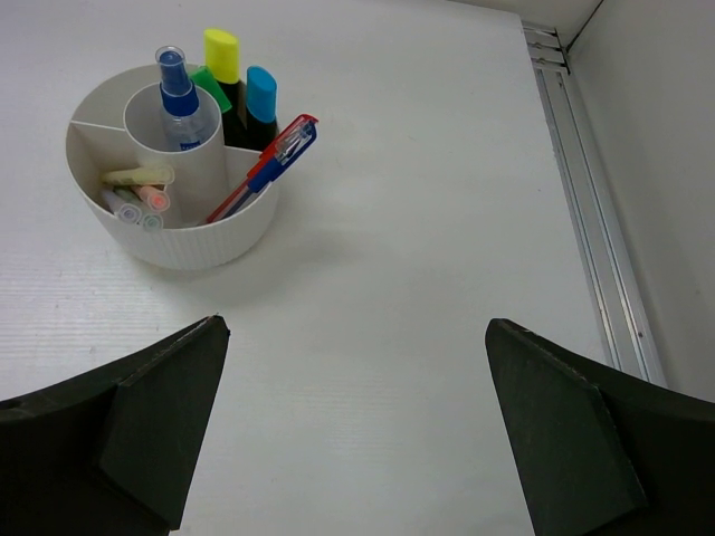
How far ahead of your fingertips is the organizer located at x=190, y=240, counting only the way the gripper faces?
12.7 centimeters
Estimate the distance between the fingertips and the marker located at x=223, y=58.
25.6 centimeters
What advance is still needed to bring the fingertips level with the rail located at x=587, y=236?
26.2 centimeters
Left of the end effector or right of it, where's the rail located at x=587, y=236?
Right
